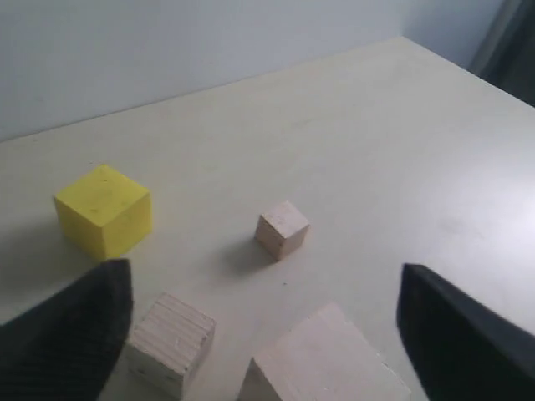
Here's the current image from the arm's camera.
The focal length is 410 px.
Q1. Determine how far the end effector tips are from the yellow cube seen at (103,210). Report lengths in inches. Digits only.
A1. 11.3

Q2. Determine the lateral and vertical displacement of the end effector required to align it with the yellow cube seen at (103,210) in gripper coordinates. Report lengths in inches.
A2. 5.8 to the left, 3.2 down

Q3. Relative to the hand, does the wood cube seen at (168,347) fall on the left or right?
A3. left

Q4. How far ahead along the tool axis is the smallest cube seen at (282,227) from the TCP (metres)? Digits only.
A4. 0.276

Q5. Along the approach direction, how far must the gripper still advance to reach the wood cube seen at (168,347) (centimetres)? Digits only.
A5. 14.0

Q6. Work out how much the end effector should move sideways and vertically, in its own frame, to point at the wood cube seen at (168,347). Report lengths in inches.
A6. 2.9 to the left, 5.8 down

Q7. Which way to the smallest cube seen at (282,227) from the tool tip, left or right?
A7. right

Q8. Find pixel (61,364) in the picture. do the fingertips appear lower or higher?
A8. higher

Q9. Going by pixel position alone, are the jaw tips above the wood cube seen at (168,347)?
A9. yes

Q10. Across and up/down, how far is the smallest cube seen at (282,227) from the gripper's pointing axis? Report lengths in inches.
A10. 0.6 to the right, 4.7 down

